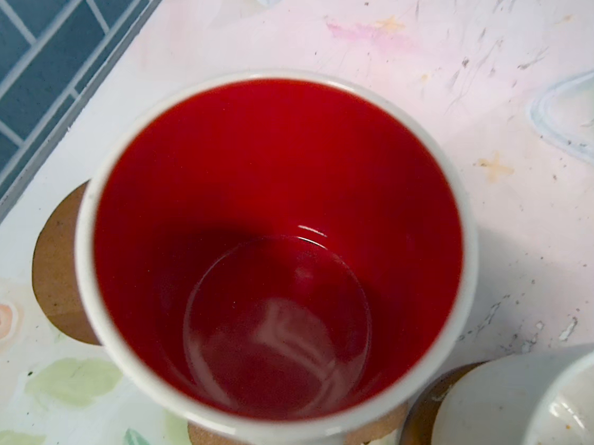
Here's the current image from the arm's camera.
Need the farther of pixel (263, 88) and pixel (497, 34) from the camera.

pixel (497, 34)

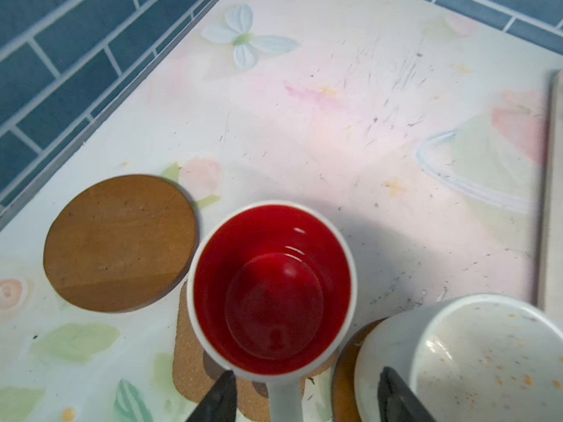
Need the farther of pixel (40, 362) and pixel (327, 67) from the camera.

pixel (327, 67)

